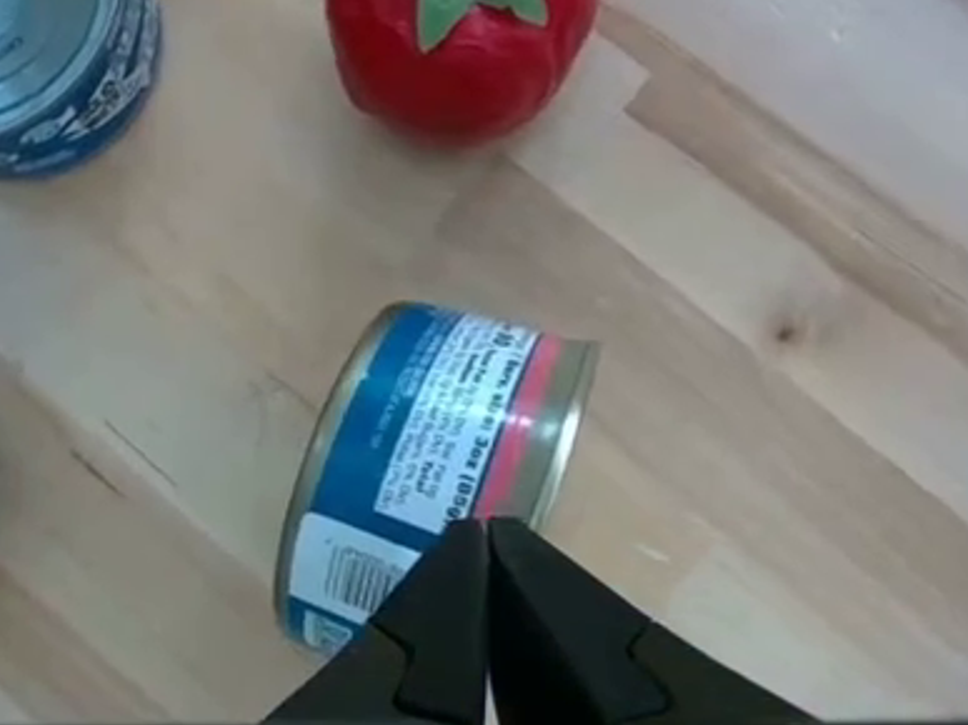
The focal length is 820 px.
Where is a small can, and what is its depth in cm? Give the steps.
Position in the image: (451, 418)
Edge pixels: (311, 446), (538, 525)
Size in the image = √((538 - 311)² + (525 - 446)²) = 240 px
Physical size ≈ 4.2 cm
Depth = focal length · physical size / size in the image = 820 · 4.2 / 240 = 14.3 cm
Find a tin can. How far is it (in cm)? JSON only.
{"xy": [1, 68], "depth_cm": 20.3}
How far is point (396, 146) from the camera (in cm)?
22.6
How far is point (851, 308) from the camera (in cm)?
21.8
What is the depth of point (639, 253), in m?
0.222
